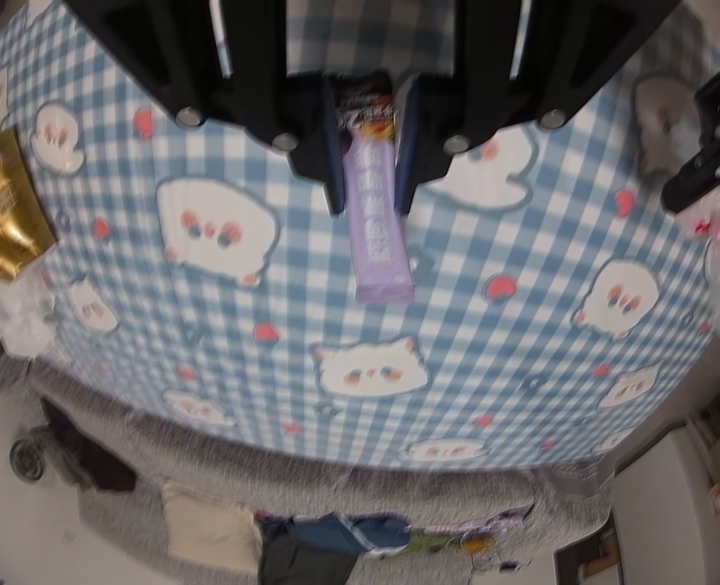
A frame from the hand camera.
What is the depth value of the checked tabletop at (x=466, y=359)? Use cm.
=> About 25.7 cm.
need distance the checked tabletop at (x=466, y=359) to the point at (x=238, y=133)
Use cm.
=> ~24.4 cm
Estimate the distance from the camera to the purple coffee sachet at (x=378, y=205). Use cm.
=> Somewhere near 12.2 cm.
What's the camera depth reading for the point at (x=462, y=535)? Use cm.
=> Somewhere near 87.5 cm.
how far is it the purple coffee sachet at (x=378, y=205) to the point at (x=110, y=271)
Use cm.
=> Looks like 27.8 cm.
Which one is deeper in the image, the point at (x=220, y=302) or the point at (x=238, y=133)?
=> The point at (x=220, y=302).
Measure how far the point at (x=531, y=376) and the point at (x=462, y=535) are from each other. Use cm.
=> About 104.8 cm.
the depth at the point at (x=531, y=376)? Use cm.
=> Looks like 26.8 cm.
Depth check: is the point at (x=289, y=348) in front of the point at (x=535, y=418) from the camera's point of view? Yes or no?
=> yes
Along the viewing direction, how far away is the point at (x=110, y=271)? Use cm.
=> Around 23.8 cm.
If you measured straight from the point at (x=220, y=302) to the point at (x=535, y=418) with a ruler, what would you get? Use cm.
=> The distance is about 35.8 cm.
